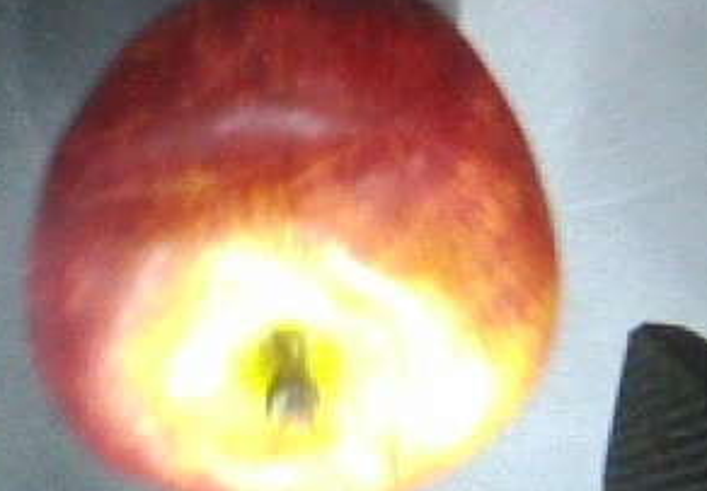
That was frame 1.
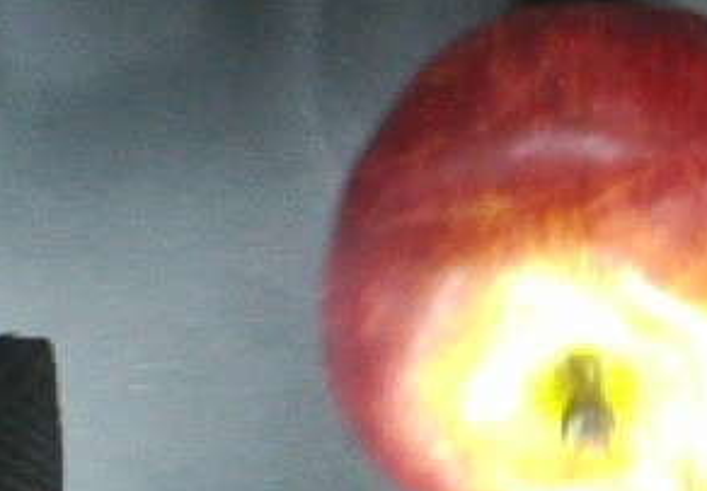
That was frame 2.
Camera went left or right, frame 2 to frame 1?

right

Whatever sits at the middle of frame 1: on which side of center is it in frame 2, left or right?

right

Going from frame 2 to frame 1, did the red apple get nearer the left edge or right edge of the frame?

left edge

